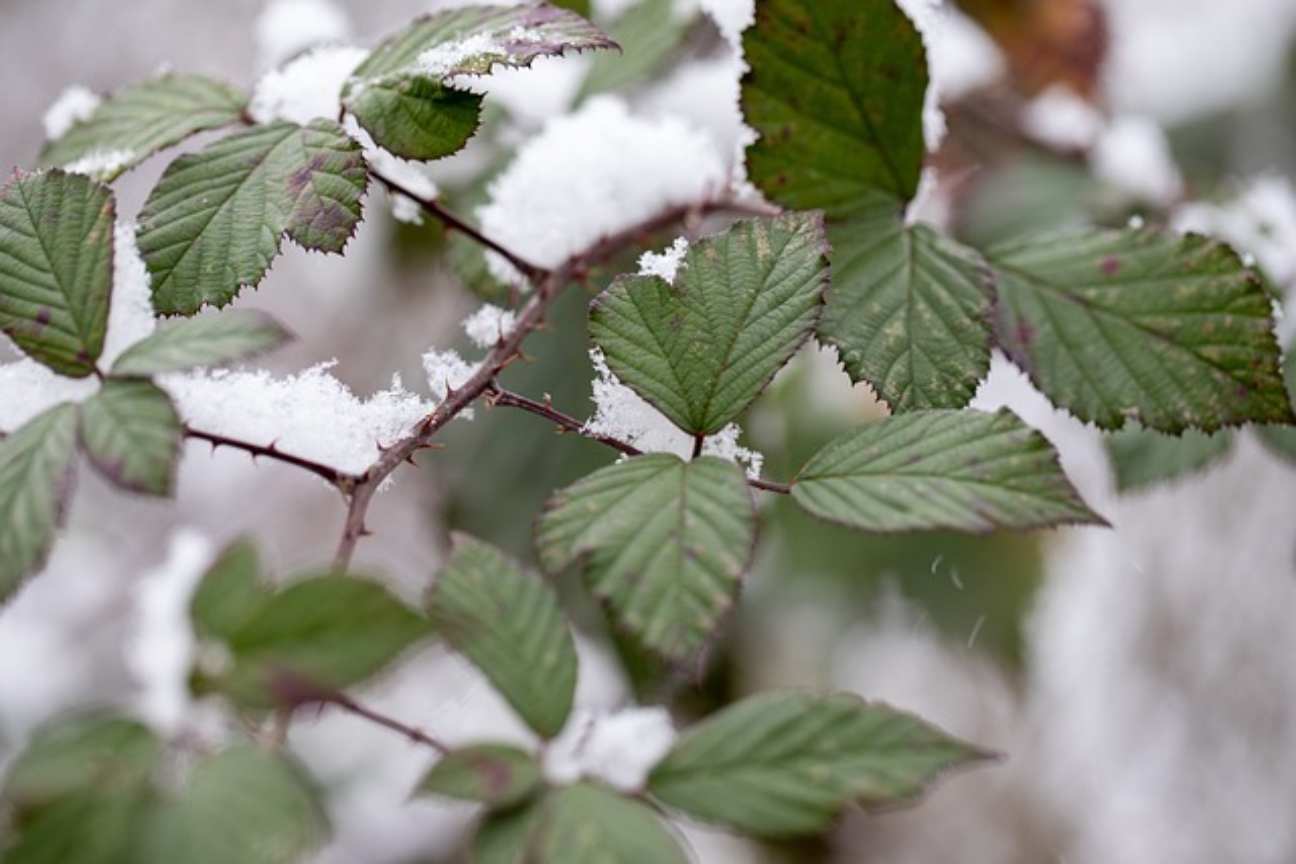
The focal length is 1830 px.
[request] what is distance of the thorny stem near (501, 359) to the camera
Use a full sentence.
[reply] The estimated depth of the thorny stem near (501, 359) from the camera is 13.6 in.
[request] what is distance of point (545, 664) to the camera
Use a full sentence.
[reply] The estimated depth of point (545, 664) from the camera is 11.6 in.
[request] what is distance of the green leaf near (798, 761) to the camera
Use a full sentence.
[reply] The estimated depth of the green leaf near (798, 761) from the camera is 11.2 in.
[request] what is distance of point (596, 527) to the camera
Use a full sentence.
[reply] The estimated depth of point (596, 527) from the camera is 11.8 in.
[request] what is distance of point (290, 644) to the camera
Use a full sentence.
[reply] The estimated depth of point (290, 644) from the camera is 10.8 in.
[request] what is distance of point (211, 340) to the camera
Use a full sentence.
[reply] The estimated depth of point (211, 340) from the camera is 11.9 in.
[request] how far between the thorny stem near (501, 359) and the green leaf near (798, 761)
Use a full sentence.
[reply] A string stretched from the thorny stem near (501, 359) to the green leaf near (798, 761) would measure 4.0 in.
